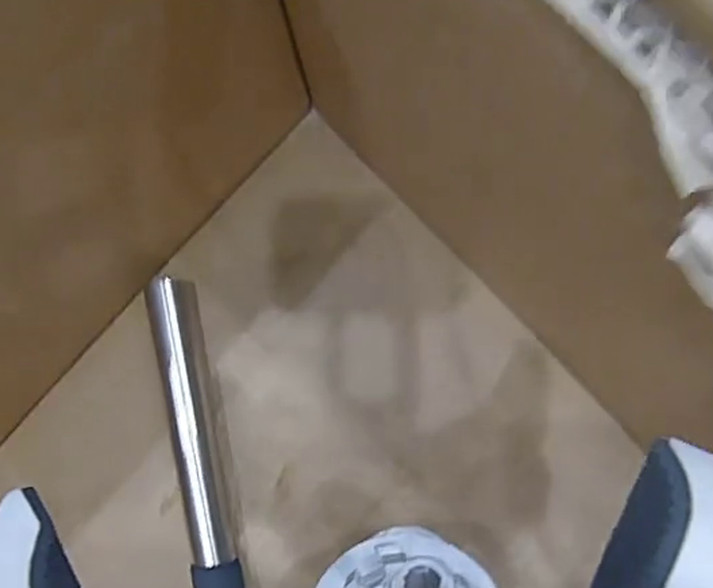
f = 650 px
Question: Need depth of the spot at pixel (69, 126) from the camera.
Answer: approximately 0.157m

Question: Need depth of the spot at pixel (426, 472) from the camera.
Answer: approximately 0.229m

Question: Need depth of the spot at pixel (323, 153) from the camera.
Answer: approximately 0.247m

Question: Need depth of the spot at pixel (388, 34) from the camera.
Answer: approximately 0.150m

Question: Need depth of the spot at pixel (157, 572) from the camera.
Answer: approximately 0.231m

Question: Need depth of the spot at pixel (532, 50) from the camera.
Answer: approximately 0.108m

